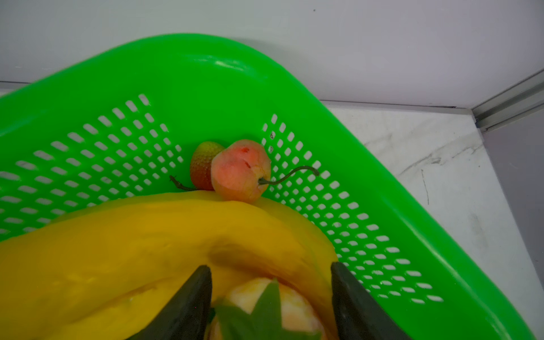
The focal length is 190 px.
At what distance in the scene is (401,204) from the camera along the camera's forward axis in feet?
0.30

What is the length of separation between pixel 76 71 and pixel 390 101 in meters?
0.31

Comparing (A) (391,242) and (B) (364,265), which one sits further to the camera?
(B) (364,265)

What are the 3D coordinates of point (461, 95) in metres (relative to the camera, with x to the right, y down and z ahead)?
(0.262, -0.087, 0.258)

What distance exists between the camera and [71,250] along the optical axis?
0.07 meters

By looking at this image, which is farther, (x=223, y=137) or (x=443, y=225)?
(x=443, y=225)

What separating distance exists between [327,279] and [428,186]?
19.3cm

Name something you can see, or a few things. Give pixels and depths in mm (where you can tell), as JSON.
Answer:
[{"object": "strawberry", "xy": [201, 168], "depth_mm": 143}, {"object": "stem", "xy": [275, 182]}, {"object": "yellow banana", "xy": [147, 250], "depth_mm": 82}]

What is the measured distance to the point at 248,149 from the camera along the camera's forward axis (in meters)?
0.12

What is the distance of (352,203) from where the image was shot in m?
0.11

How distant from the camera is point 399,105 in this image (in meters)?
0.26

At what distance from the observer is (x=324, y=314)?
8.7cm

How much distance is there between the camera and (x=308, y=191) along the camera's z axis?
0.13 meters

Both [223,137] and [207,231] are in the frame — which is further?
[223,137]

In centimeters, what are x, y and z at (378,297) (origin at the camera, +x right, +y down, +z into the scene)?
(7.5, 8.5, 13.0)

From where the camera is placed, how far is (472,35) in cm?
17.8

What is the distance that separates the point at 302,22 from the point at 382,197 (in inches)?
5.67

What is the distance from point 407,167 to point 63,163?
286 millimetres
